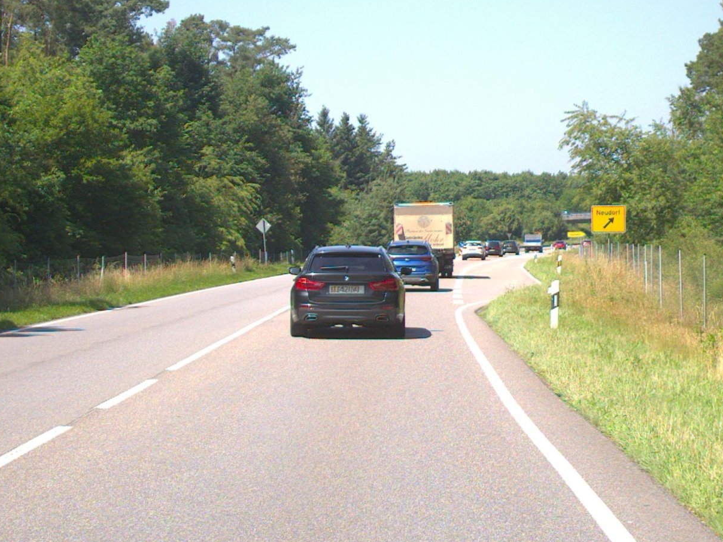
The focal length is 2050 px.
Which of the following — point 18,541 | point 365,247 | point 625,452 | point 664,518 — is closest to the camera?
point 18,541

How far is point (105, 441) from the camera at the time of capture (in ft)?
51.3

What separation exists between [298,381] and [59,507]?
36.0ft

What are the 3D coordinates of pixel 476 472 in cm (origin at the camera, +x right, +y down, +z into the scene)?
(78, 135, 1383)

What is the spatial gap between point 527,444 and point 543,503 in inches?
142

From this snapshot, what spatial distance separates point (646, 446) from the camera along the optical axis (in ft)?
48.9

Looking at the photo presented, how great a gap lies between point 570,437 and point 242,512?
511cm

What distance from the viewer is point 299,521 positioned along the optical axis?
36.6 ft

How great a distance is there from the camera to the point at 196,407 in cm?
1898

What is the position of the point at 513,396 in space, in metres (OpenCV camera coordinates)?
(1.52, 1.24, 20.46)

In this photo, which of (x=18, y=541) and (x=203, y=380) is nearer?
(x=18, y=541)

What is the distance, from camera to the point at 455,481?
13210 millimetres

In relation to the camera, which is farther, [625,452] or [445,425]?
[445,425]

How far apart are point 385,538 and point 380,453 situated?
4166 millimetres

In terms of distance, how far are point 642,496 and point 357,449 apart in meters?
3.26

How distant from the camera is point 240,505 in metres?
12.0

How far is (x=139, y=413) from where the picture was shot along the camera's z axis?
18.1 meters

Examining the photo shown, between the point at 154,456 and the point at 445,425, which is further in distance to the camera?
the point at 445,425

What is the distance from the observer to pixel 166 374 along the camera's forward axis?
2366cm

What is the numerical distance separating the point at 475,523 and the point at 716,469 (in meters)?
2.24

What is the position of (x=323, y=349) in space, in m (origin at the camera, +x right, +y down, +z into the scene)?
(-0.54, 1.11, 29.40)

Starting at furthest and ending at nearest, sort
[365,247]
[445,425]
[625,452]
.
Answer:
[365,247]
[445,425]
[625,452]

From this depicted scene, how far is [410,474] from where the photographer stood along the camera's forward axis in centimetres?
1360
